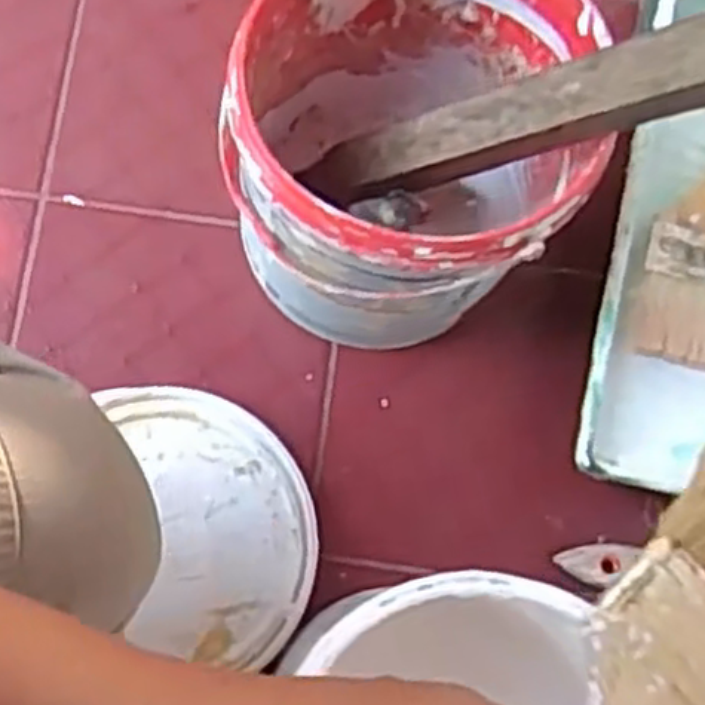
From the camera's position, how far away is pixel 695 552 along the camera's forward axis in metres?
0.301

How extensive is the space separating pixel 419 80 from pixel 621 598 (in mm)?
453

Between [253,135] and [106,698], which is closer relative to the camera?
[106,698]

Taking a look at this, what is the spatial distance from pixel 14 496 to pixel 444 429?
0.330 meters

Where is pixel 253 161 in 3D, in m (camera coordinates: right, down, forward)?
(-0.048, -0.091, 0.490)

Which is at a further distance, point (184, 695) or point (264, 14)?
point (264, 14)

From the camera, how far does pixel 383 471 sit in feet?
2.092

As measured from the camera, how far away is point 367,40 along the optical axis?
626 millimetres

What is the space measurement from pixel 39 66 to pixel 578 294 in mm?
381

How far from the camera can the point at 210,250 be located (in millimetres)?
661

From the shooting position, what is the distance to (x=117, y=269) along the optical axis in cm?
65.1

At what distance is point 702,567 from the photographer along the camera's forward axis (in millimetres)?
300

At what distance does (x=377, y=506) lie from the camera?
631mm

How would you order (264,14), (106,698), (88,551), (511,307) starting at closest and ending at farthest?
1. (106,698)
2. (88,551)
3. (264,14)
4. (511,307)

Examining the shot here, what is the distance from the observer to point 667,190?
2.219ft

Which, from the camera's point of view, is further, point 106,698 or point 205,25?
point 205,25

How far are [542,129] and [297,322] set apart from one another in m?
0.214

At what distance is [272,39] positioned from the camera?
1.808ft

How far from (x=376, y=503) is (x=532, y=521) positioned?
9.1 cm

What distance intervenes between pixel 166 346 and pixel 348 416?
4.84 inches

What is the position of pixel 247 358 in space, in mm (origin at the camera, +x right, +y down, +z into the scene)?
(-68, 4, 653)

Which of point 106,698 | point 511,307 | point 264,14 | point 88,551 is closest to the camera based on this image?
point 106,698

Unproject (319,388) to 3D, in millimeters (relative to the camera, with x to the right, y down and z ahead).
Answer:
(-22, 23, 652)
